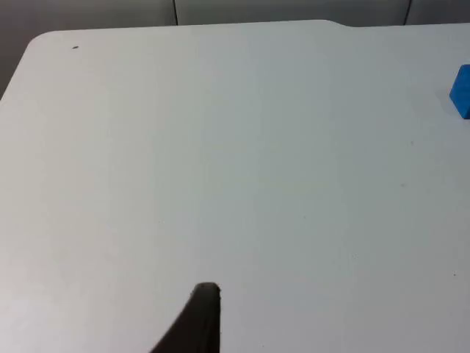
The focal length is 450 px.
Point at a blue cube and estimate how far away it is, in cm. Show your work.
Position in the image: (459, 95)
Endpoints: (459, 68), (459, 113)
Size in the image = 113 − 68 = 45 px
Actual size ≈ 5.7 cm
Distance from the camera = focal length × actual size / size in the image = 450 × 5.7 / 45 = 57.0 cm
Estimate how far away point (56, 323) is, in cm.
42.0
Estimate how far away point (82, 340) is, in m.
0.41
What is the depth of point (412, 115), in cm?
59.3
